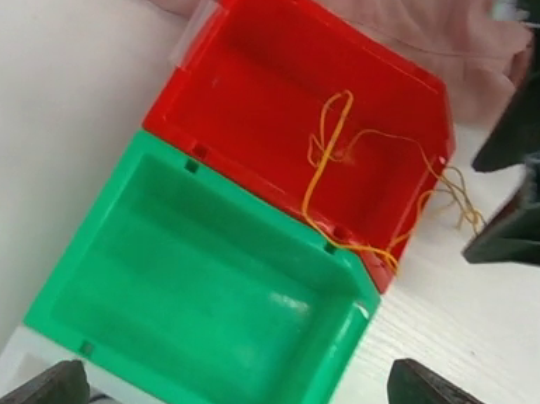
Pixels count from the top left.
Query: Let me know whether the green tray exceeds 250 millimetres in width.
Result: No
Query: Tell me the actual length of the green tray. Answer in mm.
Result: The estimated length of the green tray is 174 millimetres.
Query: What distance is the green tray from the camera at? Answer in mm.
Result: In this image, the depth of the green tray is roughly 400 millimetres.
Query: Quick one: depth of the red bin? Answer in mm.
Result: The red bin appears at a camera distance of 396 millimetres.
